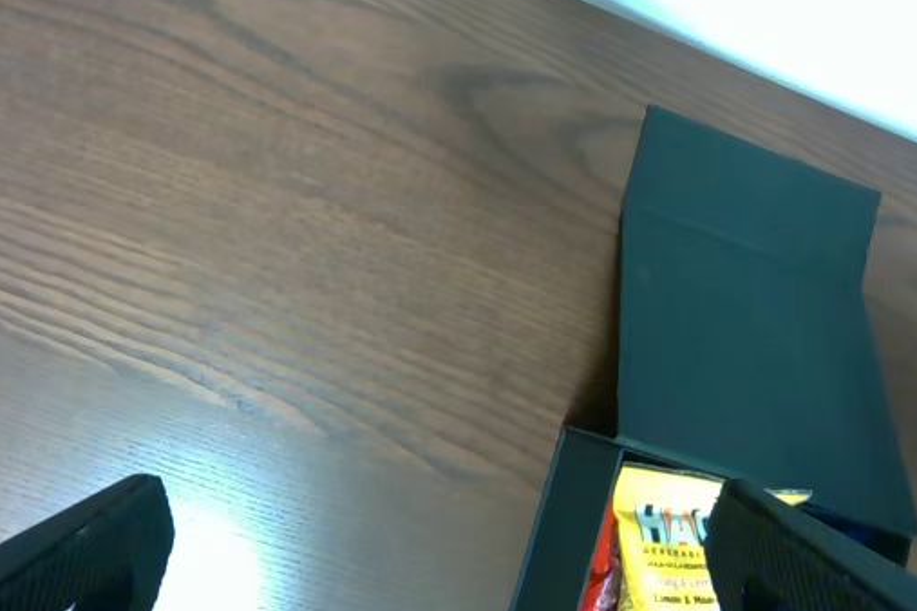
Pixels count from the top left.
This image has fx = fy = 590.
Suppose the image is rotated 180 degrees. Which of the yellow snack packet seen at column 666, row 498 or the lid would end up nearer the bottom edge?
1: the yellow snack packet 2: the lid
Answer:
2
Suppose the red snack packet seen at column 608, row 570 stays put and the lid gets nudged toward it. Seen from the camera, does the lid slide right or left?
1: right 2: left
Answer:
2
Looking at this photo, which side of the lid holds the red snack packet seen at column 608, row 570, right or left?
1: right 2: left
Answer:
2
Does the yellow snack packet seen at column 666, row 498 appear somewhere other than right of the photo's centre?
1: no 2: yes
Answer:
1
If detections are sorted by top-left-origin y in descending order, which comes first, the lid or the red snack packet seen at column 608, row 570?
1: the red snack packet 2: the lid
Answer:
1
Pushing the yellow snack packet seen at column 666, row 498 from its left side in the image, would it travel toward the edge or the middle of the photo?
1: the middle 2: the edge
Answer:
2
